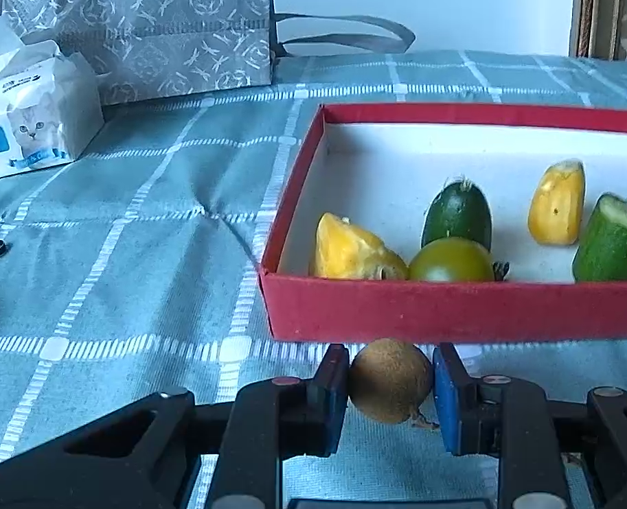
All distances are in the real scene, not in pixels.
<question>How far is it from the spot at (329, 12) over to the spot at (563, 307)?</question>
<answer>64.5 centimetres</answer>
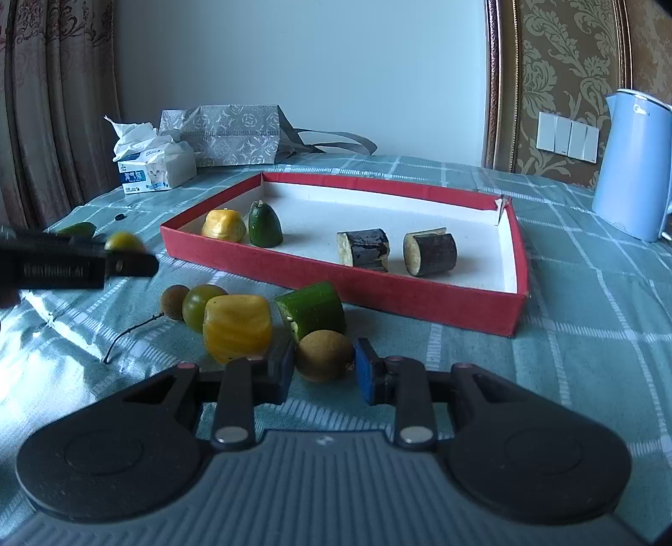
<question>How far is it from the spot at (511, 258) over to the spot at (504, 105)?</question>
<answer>52.3 centimetres</answer>
